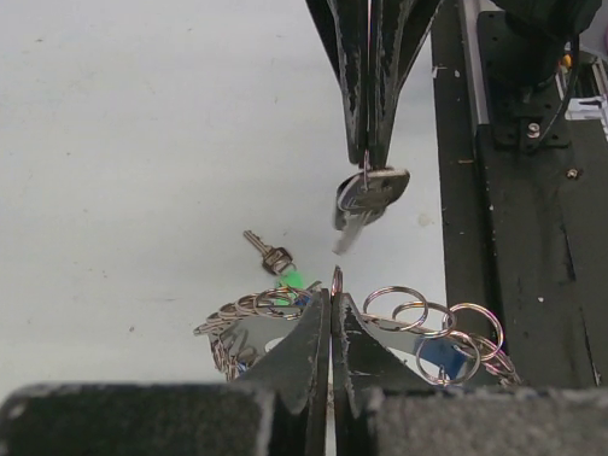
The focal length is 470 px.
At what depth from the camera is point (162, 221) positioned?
0.432 m

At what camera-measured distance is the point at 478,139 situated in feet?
1.465

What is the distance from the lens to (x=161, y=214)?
1.433 ft

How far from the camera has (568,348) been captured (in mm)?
329

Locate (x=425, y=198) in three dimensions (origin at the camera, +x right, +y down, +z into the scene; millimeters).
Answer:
(109, -26, 417)

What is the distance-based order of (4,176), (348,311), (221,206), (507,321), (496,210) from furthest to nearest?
(4,176) → (221,206) → (496,210) → (507,321) → (348,311)

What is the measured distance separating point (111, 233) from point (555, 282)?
37.9cm

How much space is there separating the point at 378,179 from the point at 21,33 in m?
0.623

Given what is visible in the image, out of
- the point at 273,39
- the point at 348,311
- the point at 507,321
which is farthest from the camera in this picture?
the point at 273,39

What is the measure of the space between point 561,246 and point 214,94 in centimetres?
37.3

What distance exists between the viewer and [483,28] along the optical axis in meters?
0.507

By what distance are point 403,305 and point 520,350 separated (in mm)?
91

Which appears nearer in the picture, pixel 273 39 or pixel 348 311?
pixel 348 311

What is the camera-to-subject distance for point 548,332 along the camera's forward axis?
33.7 centimetres

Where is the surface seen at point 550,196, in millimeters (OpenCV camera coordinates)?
(217, -28, 401)

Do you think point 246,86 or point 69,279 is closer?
point 69,279

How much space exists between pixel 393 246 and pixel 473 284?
0.071m

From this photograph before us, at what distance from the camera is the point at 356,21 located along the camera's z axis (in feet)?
0.439

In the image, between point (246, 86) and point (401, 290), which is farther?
point (246, 86)

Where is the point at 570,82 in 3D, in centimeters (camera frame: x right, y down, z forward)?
(26.7, -14.6, 46.0)

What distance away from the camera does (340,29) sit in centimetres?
13.5

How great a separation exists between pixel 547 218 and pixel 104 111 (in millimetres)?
454

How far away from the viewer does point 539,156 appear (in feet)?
1.392
